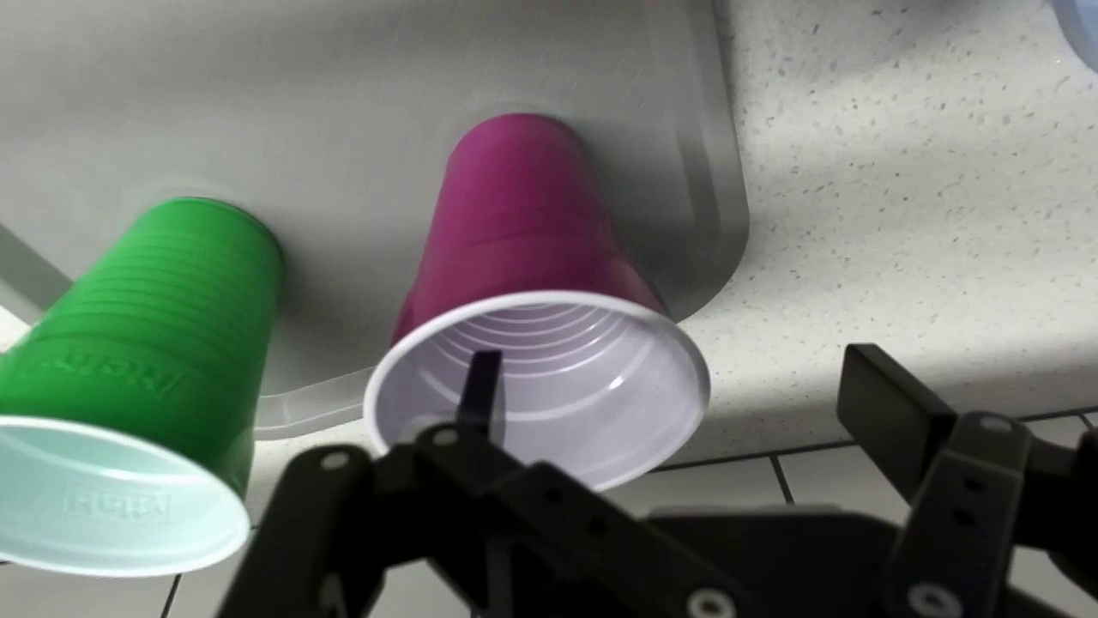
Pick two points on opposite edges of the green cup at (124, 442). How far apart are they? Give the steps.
Real span ≈ 13.2 cm
Opposite edges: (108, 575), (155, 208)
Span in pixels = √((155 - 108)² + (575 - 208)²) = 370 px
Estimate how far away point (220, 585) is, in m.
0.412
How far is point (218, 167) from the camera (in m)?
0.242
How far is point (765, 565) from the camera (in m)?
0.084
